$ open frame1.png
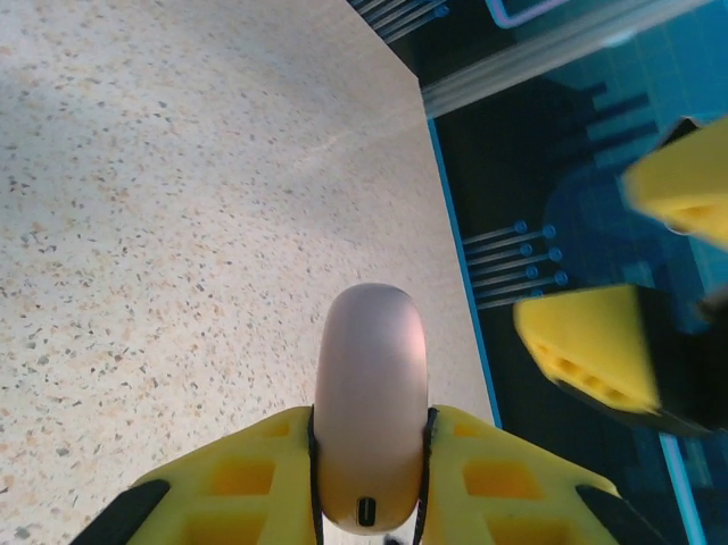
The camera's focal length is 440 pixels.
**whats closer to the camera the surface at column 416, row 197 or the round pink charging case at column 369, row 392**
It's the round pink charging case at column 369, row 392.

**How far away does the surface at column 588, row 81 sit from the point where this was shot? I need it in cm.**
Roughly 65.9 centimetres from the viewpoint.

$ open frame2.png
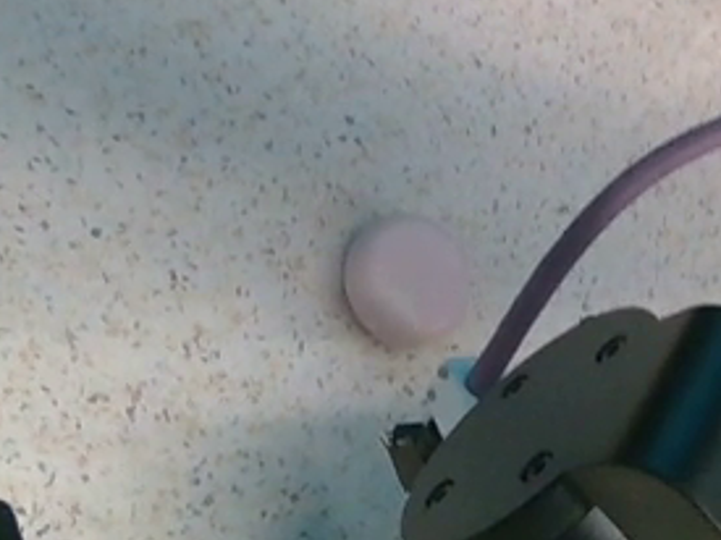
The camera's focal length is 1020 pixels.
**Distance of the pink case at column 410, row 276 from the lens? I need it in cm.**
Estimated at 36.7 centimetres.

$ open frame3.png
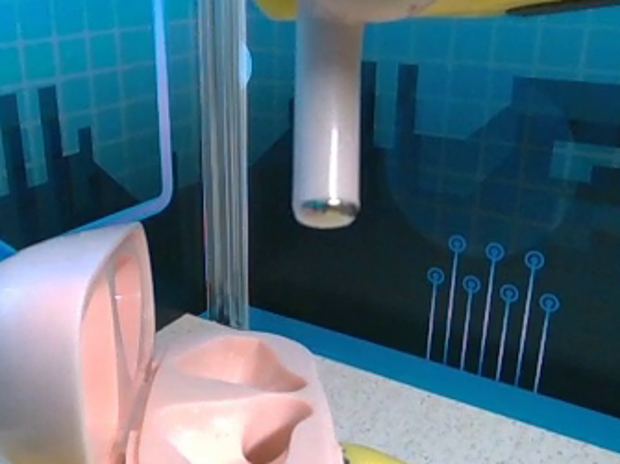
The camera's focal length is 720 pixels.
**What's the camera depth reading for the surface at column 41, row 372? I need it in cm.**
Close to 6.5 centimetres.

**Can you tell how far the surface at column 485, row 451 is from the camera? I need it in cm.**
Roughly 63.1 centimetres from the viewpoint.

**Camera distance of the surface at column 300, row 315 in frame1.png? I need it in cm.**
Roughly 31.0 centimetres.

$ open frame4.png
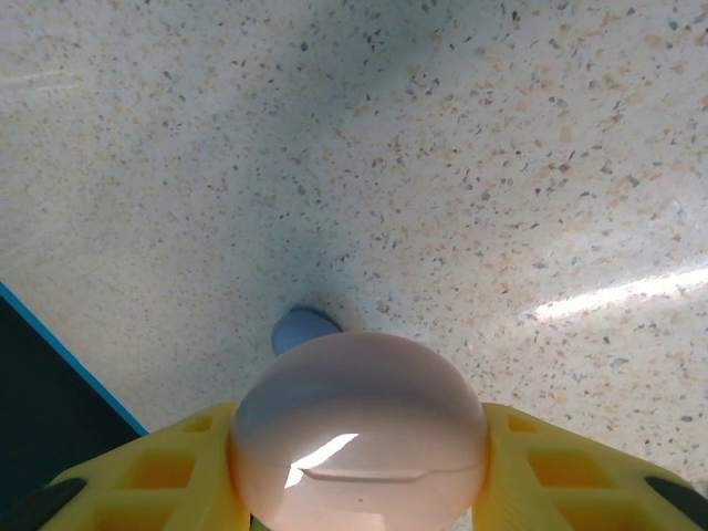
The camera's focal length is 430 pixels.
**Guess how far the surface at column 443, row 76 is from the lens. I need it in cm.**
14.8 centimetres, roughly.

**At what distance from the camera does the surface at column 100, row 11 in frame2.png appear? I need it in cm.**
It's roughly 35.5 centimetres from the lens.

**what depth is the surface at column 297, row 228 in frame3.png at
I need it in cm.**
I'd estimate 82.5 centimetres.

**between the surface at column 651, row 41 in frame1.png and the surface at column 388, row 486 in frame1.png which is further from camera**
The surface at column 651, row 41 in frame1.png, it's more distant.

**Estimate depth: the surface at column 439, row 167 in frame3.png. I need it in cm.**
Around 71.6 centimetres.

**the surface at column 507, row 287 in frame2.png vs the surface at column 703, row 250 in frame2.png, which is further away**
It would be the surface at column 703, row 250 in frame2.png.

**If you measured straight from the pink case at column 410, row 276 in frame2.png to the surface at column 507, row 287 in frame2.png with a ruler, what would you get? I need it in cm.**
About 6.4 centimetres, straight-line.

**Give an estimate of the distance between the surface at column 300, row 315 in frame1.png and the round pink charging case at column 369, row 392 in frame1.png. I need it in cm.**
Approximately 24.2 centimetres.

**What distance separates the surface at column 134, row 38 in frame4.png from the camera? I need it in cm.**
20.1 centimetres or so.

